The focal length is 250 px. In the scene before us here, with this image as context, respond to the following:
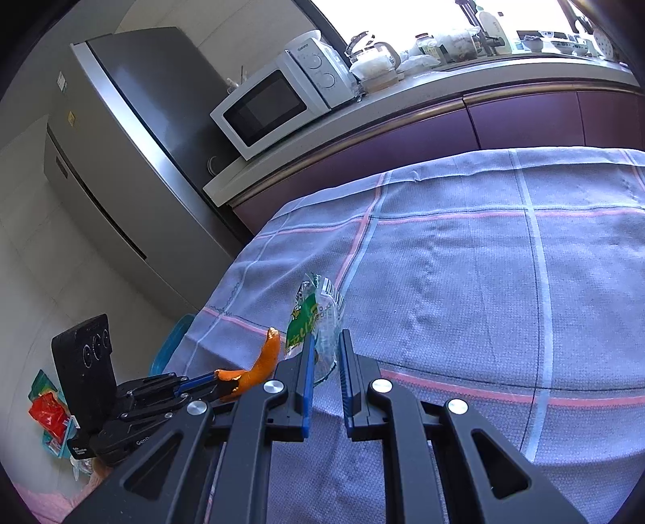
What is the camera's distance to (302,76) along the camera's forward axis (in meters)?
0.533

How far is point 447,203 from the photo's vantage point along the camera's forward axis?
211 mm

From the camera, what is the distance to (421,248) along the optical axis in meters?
0.197

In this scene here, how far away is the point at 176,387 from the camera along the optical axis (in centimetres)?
18.3

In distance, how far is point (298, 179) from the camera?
604mm

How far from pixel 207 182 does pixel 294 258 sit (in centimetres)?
62.5

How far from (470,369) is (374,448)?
69 mm

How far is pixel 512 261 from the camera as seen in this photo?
0.450 ft

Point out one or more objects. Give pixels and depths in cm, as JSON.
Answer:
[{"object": "steel fridge", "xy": [133, 161], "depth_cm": 52.3}]

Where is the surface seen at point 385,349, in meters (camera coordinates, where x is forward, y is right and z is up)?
(0.154, 0.040, -0.046)

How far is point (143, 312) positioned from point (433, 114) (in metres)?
1.659

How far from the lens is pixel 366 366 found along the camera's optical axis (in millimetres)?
91

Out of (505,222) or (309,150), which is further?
(309,150)

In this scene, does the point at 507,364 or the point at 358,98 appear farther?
the point at 358,98

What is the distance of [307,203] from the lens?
385 mm

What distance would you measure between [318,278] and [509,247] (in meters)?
0.143

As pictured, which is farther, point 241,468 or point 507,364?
point 507,364

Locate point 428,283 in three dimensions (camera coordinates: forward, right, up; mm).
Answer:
(170, 76, -3)
